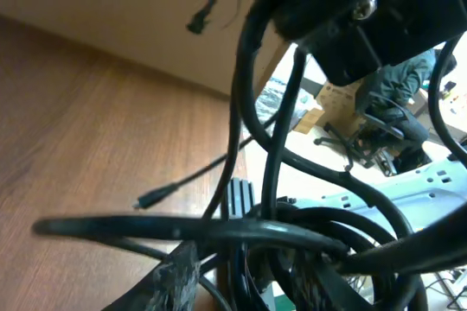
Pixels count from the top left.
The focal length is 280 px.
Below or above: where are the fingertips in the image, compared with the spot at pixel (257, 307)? In the image, the fingertips are above the spot at pixel (257, 307).
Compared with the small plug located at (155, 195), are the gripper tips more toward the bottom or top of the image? The gripper tips are closer to the bottom edge than the small plug located at (155, 195).
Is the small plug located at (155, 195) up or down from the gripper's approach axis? Go down.
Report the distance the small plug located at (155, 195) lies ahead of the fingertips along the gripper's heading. Around 33.8 centimetres forward.
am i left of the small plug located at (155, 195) nope
